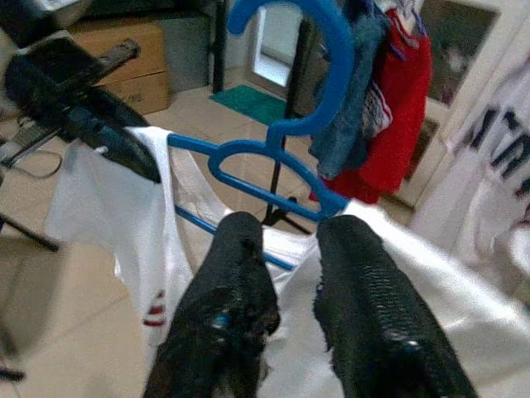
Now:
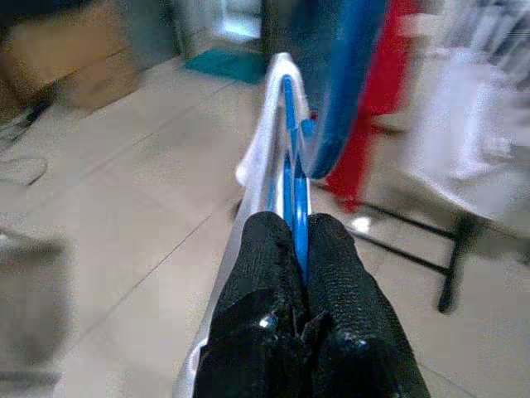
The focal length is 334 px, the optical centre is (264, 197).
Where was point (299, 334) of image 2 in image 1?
on the gripper
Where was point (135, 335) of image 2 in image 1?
[110, 347]
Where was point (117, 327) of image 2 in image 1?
[94, 336]
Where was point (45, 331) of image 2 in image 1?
[23, 324]
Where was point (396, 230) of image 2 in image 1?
hidden
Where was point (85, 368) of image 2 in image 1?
[54, 370]
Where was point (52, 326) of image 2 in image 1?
[31, 321]
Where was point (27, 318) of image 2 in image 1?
[9, 308]
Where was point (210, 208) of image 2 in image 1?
hidden
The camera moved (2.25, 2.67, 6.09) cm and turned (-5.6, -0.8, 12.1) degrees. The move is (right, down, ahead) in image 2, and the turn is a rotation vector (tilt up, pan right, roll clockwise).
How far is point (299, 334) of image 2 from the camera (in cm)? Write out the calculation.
Match in image 1: it moves with the camera, so can't triangulate
Depth ≈ 6.0 cm
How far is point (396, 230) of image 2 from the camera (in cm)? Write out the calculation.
Match in image 1: hidden, so can't triangulate
Depth ≈ 108.2 cm
